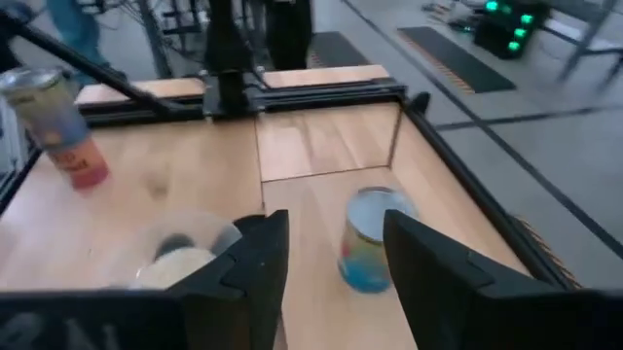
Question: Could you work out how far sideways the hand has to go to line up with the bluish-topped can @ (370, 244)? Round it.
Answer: Close to 5 centimeters right.

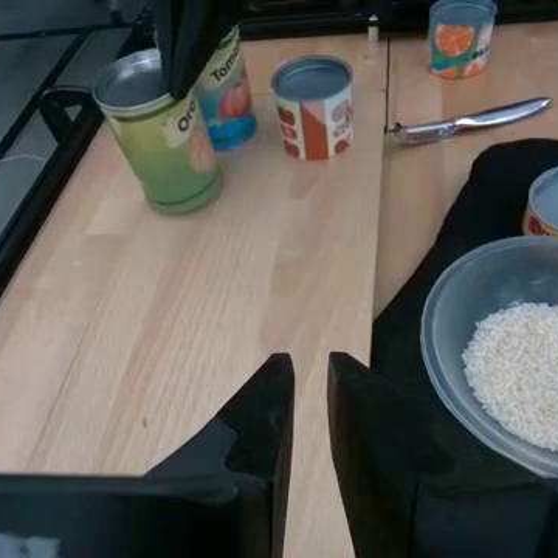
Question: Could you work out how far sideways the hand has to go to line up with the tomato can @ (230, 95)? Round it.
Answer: Close to 4 centimeters left.

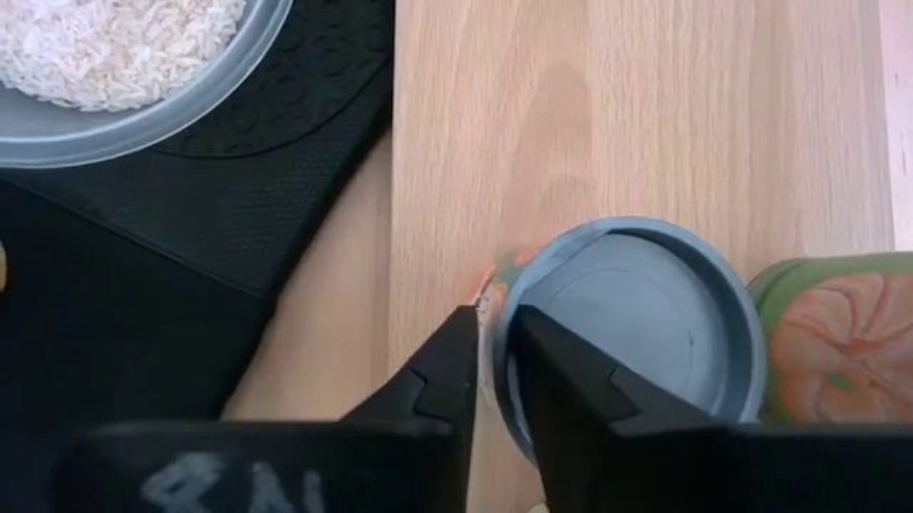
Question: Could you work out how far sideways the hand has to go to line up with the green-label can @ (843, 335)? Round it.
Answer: Close to 10 centimeters right.

